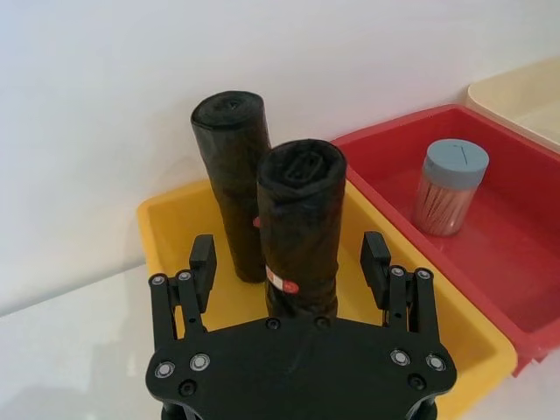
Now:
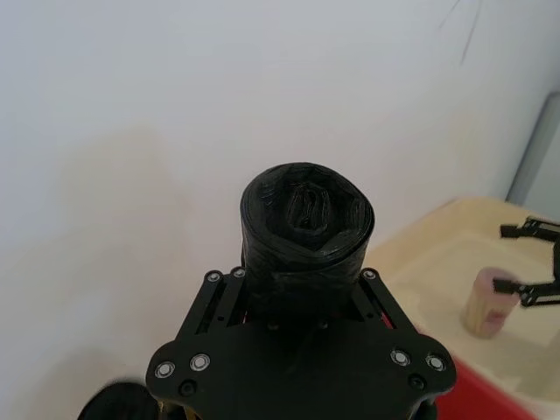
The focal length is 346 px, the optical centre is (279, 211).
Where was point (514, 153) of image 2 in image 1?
out of view
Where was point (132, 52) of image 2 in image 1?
out of view
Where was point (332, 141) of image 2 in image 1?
out of view
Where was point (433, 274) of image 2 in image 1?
[558, 125]
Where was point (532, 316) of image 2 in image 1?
out of view
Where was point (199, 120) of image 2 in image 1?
out of view
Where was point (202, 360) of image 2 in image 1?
on the gripper
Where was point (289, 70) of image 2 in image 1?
out of view
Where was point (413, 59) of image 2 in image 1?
out of view
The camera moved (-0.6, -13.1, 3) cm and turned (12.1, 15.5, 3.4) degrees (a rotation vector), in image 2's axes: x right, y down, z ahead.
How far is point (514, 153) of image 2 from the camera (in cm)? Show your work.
In image 1: out of view, so can't triangulate
Depth ≈ 74.0 cm
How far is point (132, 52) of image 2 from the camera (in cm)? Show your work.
In image 1: out of view, so can't triangulate
Depth ≈ 20.1 cm
